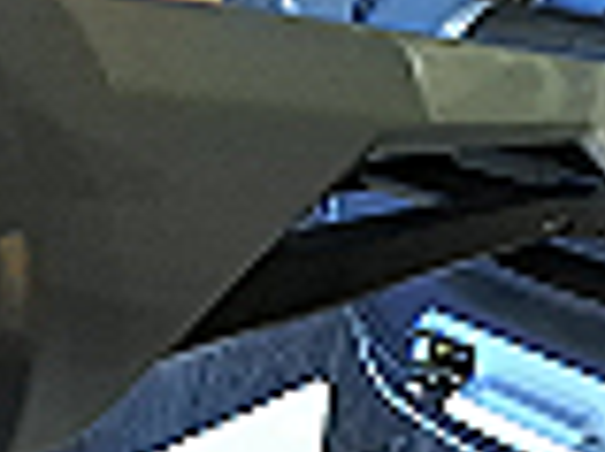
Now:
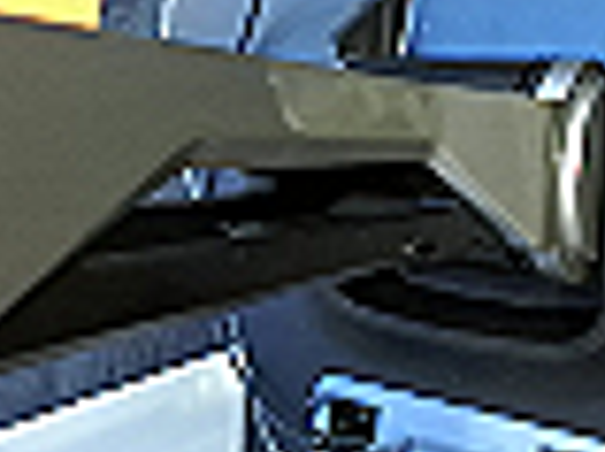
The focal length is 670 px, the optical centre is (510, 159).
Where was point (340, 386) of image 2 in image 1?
[442, 324]
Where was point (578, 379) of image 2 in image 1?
out of view
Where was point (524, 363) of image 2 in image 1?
out of view
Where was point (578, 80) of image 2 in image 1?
out of view
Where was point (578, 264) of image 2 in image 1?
out of view
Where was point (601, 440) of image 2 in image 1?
out of view
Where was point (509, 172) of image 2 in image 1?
out of view
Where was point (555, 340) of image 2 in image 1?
out of view
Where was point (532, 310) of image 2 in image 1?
out of view
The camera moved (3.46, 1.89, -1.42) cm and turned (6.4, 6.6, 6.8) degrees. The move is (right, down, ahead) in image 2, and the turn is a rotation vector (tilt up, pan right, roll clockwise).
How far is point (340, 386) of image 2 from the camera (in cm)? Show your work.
In image 1: (442, 324)
Lens distortion: small
Without the rotation = (442, 324) rotated by (-6.4, -6.6, -6.8) degrees = (385, 422)
Parallax in x = 385 − 340 = 45 px
Pixels from centre = 385 − 510 = -125 px
Depth = (focal length × move right − pixels from centre × move ahead) ÷ parallax = (670 × 3.46 − (-125) × (-1.42)) ÷ 45 = (2318.2 − 177.5) ÷ 45 = 2140.7 ÷ 45 = 47.6 cm
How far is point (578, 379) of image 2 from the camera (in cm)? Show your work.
In image 1: out of view, so can't triangulate
Depth ≈ 41.5 cm
